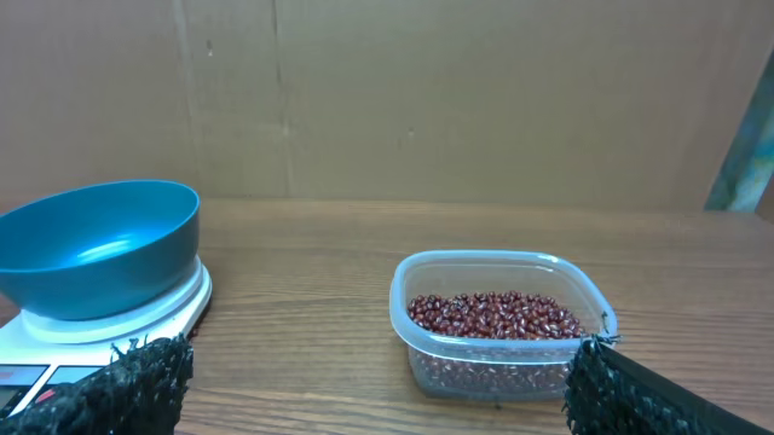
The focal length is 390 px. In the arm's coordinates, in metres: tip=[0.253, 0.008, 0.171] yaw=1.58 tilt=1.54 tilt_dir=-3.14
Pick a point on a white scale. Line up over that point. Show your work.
White scale: pixel (55, 351)
Spot straight below the gripper: below the picture
Offset right in the picture ≈ -0.258 m
Offset up in the picture ≈ 0.156 m
Picture right, in the arm's axes = (cos(yaw), sin(yaw)) = (cos(1.58), sin(1.58)) = (-0.009, 1.000)
Picture up, in the arm's axes = (-sin(yaw), cos(yaw)) = (-1.000, -0.009)
Move = offset right × picture right + offset up × picture up = -0.258 × (-0.009, 1.000) + 0.156 × (-1.000, -0.009) = (-0.154, -0.259) m
New position = tip + move = (0.253, 0.008) + (-0.154, -0.259) = (0.099, -0.251) m
Length of the move = √((-0.154)² + (-0.259)²) = 0.301 m
Lined up before the move (within 0.02 m)? 0.301 ≥ 0.02, so no
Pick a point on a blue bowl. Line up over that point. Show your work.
Blue bowl: pixel (100, 242)
Spot straight below the gripper: below the picture
Offset right in the picture ≈ -0.292 m
Offset up in the picture ≈ 0.279 m
Picture right, in the arm's axes = (cos(yaw), sin(yaw)) = (cos(1.58), sin(1.58)) = (-0.009, 1.000)
Picture up, in the arm's axes = (-sin(yaw), cos(yaw)) = (-1.000, -0.009)
Move = offset right × picture right + offset up × picture up = -0.292 × (-0.009, 1.000) + 0.279 × (-1.000, -0.009) = (-0.276, -0.295) m
New position = tip + move = (0.253, 0.008) + (-0.276, -0.295) = (-0.023, -0.287) m
Length of the move = √((-0.276)² + (-0.295)²) = 0.404 m
Lined up before the move (within 0.02 m)? 0.404 ≥ 0.02, so no
